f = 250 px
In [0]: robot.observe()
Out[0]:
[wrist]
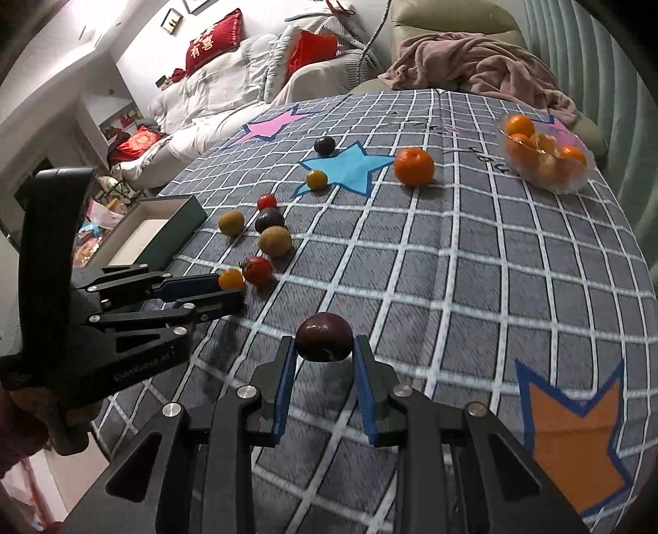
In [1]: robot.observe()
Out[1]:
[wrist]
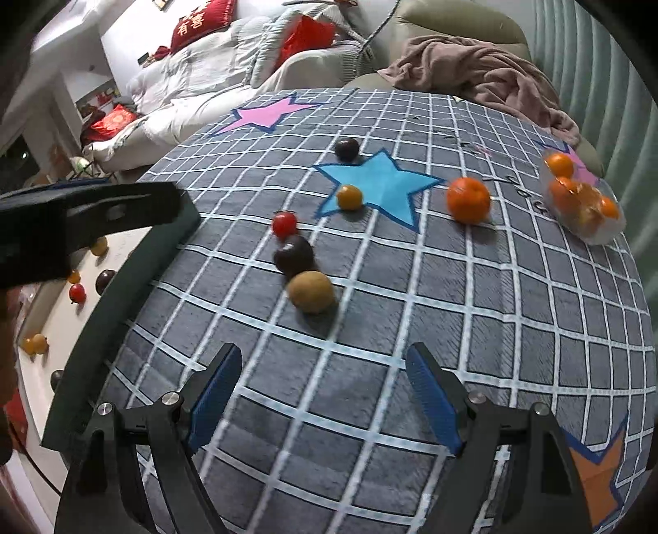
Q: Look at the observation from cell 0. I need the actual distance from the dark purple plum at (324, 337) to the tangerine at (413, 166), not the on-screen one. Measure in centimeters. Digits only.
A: 17.2
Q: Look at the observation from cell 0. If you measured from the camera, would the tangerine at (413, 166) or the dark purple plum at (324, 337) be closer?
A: dark purple plum
